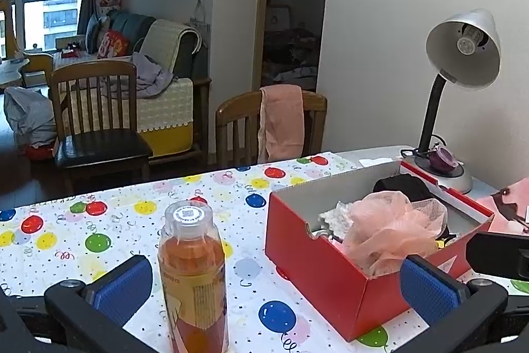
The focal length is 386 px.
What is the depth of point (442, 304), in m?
0.101
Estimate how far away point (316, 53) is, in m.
3.723
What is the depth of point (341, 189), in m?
0.606
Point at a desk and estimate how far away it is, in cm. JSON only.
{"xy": [39, 246], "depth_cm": 52.2}
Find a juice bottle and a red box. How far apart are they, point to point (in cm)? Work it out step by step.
Juice bottle: pixel (192, 282), depth ≈ 33.1 cm
Red box: pixel (322, 261), depth ≈ 44.7 cm
Gap across the image ≈ 13.1 cm
Depth gap = 44.7 - 33.1 = 11.6 cm
Distance = sqrt(gap across the image^2 + depth gap^2) = sqrt(13.1^2 + 11.6^2) = 17.5 cm
